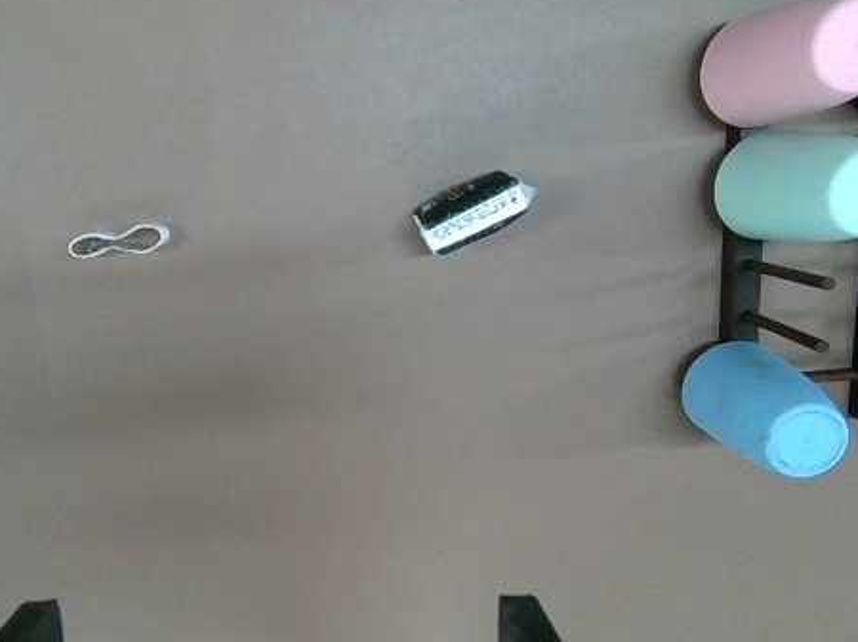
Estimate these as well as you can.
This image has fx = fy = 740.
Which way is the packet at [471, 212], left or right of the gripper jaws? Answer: Right.
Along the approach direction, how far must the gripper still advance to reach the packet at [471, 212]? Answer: 37.2 cm.
